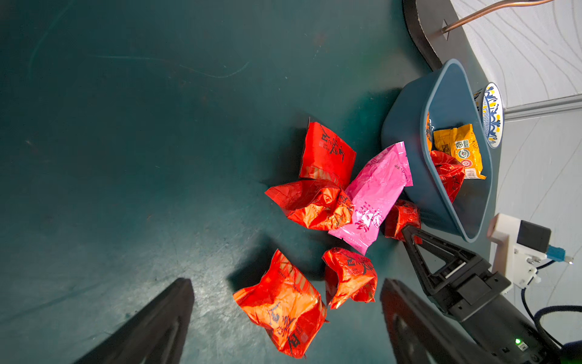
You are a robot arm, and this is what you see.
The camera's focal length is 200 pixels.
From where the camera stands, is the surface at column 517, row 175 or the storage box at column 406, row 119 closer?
the storage box at column 406, row 119
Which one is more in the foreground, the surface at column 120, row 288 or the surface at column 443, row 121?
the surface at column 120, row 288
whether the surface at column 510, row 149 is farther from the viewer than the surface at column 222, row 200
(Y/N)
Y
